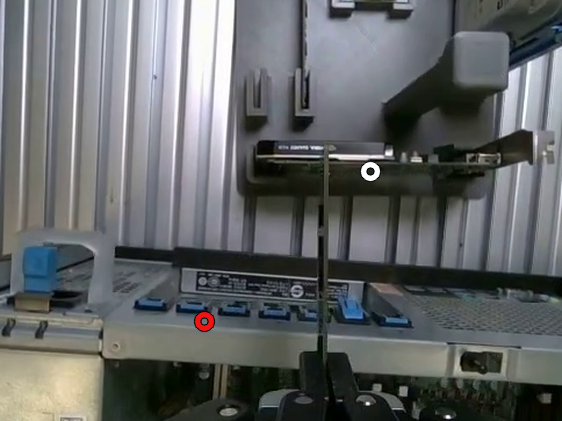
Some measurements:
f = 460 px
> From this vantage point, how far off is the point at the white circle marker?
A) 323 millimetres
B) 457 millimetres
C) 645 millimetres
A
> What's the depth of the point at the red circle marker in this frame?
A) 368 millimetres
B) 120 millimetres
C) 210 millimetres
C
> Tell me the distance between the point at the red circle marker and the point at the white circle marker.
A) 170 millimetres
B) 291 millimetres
A
